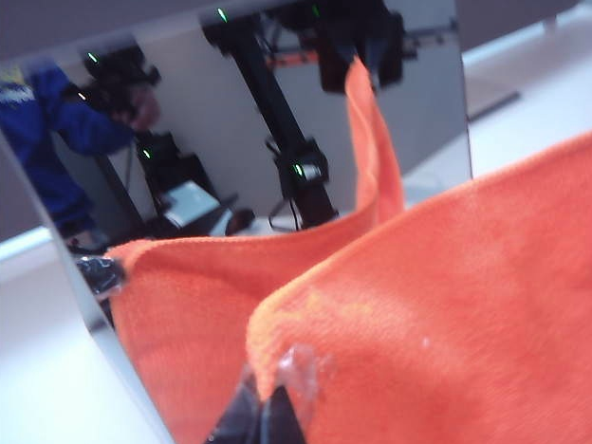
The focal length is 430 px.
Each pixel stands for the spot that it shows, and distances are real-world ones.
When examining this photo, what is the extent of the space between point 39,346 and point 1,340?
0.04 meters

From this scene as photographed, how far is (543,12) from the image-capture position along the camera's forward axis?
0.81 metres

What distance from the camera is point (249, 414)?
0.08 m

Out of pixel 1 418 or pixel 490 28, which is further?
pixel 490 28

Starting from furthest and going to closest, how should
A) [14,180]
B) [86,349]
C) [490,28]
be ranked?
[490,28]
[14,180]
[86,349]

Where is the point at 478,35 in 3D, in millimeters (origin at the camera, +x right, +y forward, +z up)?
(300, 705, 307)

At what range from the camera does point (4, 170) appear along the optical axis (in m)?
0.38

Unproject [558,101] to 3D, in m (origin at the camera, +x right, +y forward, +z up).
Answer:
(0.358, 0.583, 0.164)

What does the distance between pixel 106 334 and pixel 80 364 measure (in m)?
0.03

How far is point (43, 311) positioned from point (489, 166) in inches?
17.91

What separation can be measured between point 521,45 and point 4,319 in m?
0.87

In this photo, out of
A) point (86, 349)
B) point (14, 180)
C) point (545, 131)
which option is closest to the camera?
point (86, 349)

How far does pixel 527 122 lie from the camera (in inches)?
21.39

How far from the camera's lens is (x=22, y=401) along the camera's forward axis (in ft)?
0.96

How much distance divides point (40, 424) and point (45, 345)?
68mm

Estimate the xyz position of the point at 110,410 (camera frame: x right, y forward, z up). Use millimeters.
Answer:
(-120, 283, -122)

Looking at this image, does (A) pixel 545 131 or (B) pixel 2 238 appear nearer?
(B) pixel 2 238

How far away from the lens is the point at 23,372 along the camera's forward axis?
0.31 m

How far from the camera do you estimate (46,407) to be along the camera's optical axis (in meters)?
0.29

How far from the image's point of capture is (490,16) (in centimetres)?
70.0

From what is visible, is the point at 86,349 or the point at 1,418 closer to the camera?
the point at 1,418

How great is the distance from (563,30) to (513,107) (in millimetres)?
394

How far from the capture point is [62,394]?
295 millimetres
